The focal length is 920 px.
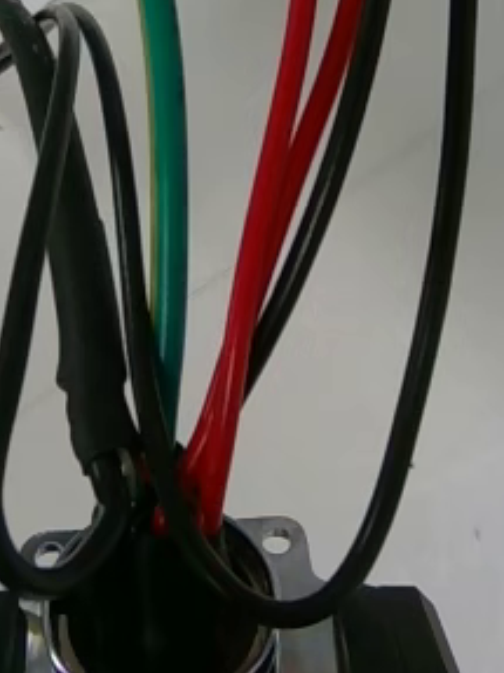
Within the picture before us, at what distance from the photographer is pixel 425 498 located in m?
0.301

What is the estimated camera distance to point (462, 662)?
11.58 inches

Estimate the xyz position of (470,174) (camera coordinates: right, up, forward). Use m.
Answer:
(0.071, 0.054, 0.301)

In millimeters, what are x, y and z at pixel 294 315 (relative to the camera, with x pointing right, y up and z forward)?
(14, 8, 318)

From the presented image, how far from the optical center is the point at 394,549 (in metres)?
0.303

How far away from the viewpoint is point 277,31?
326 mm

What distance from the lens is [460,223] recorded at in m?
0.291

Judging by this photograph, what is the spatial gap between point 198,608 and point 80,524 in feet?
0.828

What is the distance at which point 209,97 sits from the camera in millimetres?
333

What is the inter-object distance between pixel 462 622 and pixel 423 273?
107mm

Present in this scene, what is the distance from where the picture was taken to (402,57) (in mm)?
311

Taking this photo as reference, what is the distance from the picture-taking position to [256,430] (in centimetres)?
32.0

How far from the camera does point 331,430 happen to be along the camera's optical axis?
0.312 meters

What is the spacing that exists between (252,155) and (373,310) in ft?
0.232

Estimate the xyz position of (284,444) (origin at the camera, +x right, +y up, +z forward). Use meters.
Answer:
(0.011, -0.035, 0.316)
